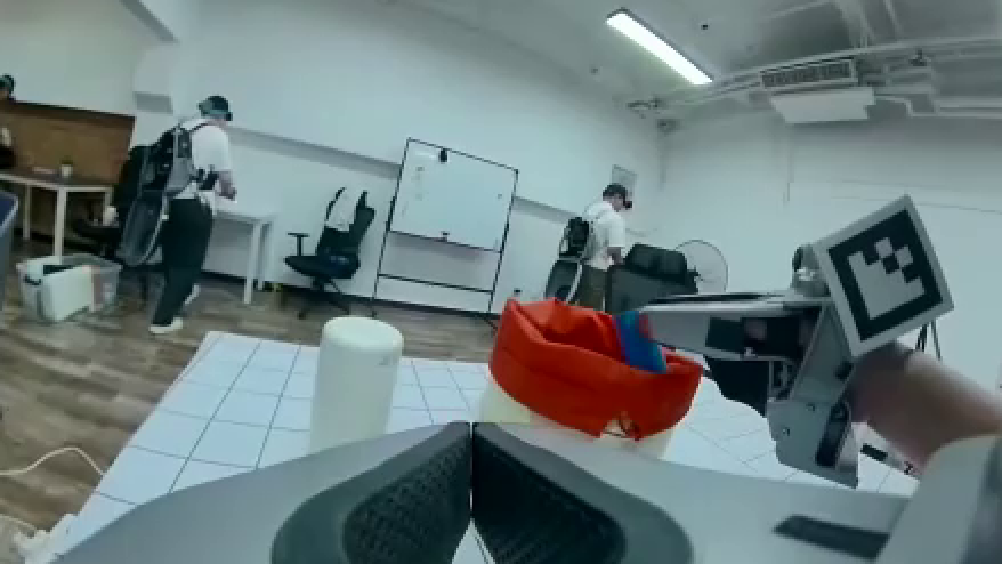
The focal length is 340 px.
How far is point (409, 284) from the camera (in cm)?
343.1
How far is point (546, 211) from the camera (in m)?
3.86
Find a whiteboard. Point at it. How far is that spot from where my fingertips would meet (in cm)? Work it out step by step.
Where the fingertips would meet: pixel (491, 413), depth ~ 11.0 cm
Whiteboard: pixel (457, 202), depth ~ 331.2 cm
Ahead = object depth - fingertip depth = 331.2 - 11.0 = 320.2 cm
Right of the fingertips ~ -11.0 cm
Down from the fingertips ~ -57.1 cm
Total distance = sqrt(ahead**2 + right**2 + down**2) = sqrt(320.2**2 + (-11.0)**2 + (-57.1)**2) = 325.4 cm
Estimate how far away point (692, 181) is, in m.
3.86
